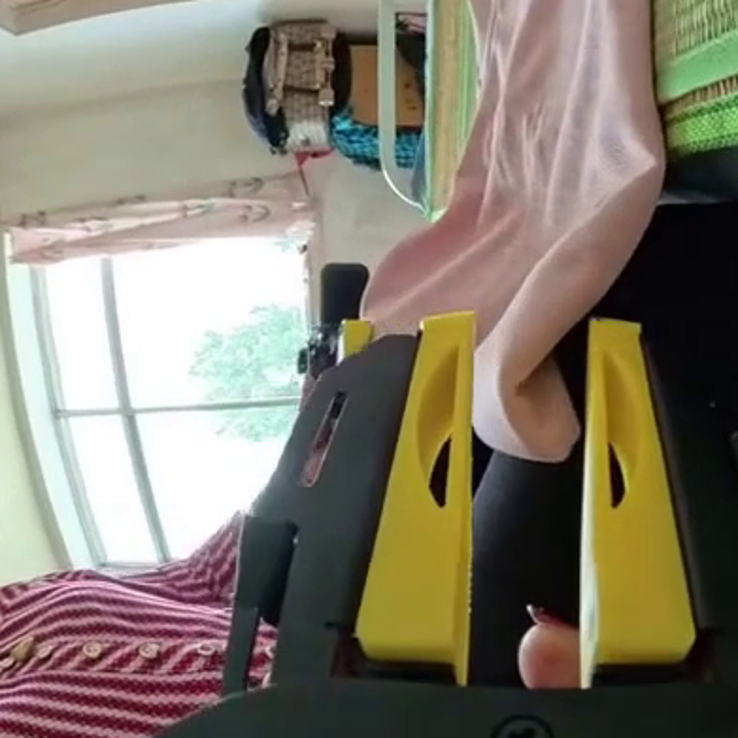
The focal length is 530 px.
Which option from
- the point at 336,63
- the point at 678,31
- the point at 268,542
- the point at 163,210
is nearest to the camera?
the point at 268,542

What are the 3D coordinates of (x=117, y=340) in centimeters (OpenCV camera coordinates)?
(-175.1, -17.1, 356.3)

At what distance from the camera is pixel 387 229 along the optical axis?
123.49 inches

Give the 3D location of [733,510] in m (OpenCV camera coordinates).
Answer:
(0.052, 0.022, 0.064)

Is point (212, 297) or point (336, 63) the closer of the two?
point (336, 63)

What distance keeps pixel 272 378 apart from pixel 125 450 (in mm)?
1296

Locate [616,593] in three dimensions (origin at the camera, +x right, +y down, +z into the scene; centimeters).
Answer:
(3.1, 3.1, 6.1)

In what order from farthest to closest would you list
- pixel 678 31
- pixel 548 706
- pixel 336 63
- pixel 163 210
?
pixel 163 210 → pixel 336 63 → pixel 678 31 → pixel 548 706

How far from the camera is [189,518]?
3936mm

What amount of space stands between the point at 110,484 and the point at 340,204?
8.818 ft

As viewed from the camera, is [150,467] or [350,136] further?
[150,467]

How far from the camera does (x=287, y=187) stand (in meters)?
3.025

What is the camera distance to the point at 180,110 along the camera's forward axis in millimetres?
2939

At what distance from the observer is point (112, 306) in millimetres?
3500

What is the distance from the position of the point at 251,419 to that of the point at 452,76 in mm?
3236

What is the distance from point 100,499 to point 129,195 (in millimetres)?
2256

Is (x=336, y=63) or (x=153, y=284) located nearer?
(x=336, y=63)

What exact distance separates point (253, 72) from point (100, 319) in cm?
214.0

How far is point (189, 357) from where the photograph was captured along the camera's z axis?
11.769 ft

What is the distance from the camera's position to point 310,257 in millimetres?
3198

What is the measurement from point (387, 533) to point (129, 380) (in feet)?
12.978

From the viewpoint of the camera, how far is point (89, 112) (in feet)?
9.614

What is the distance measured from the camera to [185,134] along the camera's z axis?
9.753 feet
